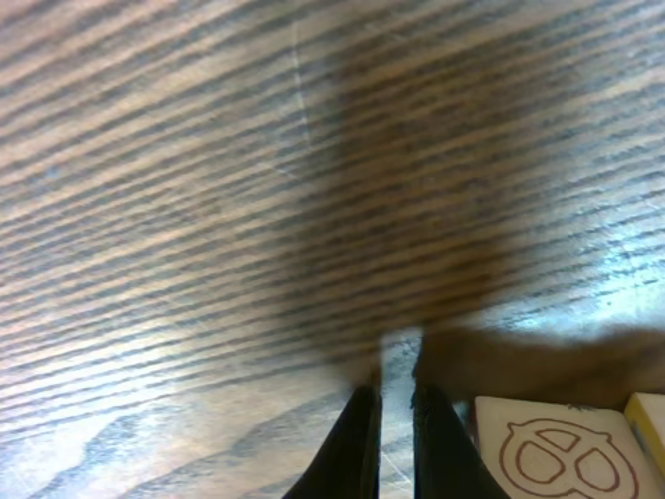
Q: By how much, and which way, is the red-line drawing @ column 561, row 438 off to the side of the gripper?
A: Maybe 3.2 cm to the right.
